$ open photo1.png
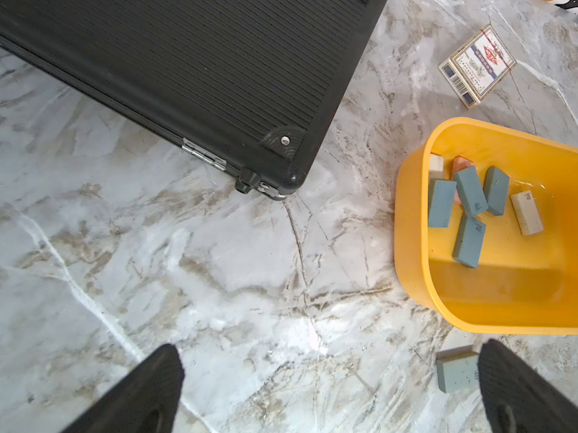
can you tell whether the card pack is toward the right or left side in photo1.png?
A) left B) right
B

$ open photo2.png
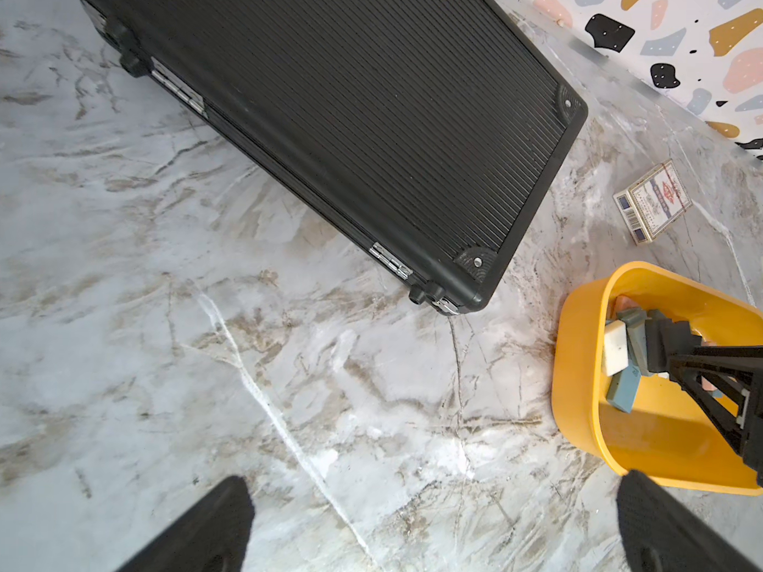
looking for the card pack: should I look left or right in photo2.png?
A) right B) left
A

